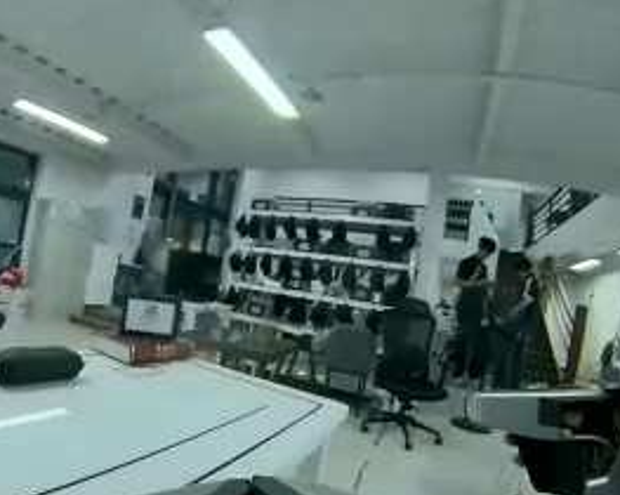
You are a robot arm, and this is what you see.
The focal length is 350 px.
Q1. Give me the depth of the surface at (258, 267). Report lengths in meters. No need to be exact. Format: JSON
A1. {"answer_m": 3.9}

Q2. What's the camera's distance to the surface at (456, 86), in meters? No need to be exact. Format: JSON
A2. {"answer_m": 2.8}

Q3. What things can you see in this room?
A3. There's a white table with a dark pouch, a thick book and a framed item on it, plus chairs, shelves of dark objects, ceiling lights and two people.

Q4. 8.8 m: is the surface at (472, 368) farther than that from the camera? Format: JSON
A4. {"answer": false}

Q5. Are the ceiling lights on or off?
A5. They are on.

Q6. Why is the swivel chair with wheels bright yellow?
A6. It isn't yellow; the swivel chair is black.

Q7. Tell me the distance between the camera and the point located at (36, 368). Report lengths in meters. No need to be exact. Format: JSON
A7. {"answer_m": 0.5}

